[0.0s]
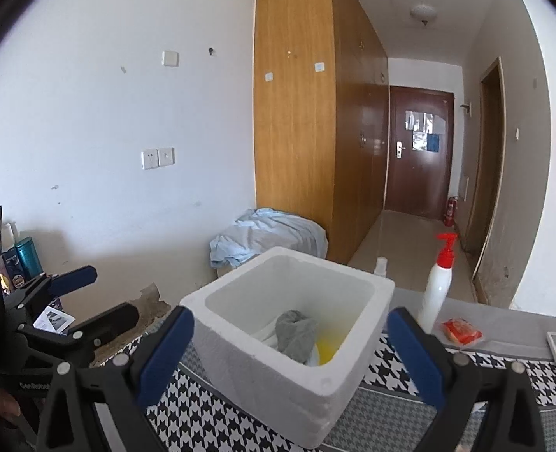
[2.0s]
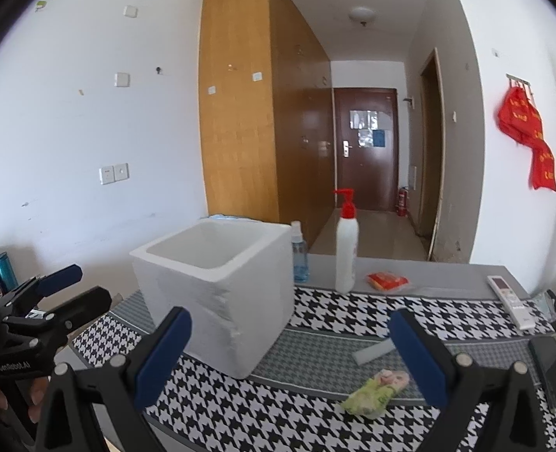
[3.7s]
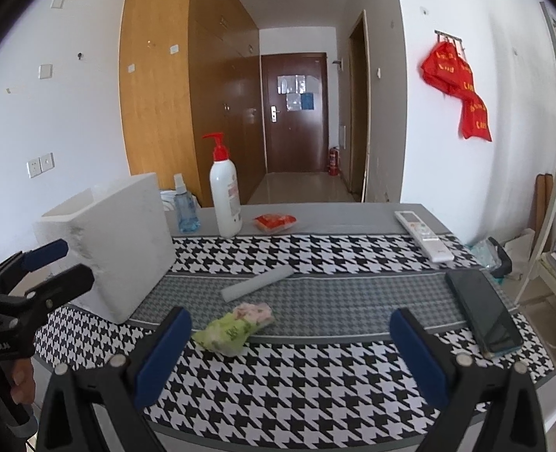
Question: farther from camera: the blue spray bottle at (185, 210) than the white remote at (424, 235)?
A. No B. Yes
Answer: B

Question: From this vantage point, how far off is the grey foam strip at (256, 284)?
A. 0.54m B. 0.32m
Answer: B

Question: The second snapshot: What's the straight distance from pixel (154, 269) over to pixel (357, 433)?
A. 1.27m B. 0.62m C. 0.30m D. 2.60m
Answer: C

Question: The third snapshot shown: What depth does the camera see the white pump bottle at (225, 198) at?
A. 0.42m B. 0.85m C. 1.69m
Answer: A

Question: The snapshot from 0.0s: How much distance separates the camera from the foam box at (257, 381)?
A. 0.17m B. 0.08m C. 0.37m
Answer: A

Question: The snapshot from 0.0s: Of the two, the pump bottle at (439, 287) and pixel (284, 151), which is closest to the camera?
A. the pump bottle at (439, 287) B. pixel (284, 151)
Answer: A

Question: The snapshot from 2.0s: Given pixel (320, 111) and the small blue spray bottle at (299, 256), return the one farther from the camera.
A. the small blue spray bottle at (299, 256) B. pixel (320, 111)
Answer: B

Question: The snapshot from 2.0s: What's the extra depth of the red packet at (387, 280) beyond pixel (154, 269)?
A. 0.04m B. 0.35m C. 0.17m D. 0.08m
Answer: C

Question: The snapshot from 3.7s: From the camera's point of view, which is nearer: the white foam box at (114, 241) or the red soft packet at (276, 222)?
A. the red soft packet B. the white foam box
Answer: B

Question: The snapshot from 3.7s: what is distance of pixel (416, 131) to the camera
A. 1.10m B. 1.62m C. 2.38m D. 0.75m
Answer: A

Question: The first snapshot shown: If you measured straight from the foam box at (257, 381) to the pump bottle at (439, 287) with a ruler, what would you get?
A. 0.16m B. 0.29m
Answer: B

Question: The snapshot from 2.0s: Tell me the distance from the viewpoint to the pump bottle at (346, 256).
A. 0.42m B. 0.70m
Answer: A

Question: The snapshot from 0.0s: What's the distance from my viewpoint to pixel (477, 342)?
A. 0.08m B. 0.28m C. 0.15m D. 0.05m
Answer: B

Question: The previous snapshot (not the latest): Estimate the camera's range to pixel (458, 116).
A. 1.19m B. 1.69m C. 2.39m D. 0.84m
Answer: A

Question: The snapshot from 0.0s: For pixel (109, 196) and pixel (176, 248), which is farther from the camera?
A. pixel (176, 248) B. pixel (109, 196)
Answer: A

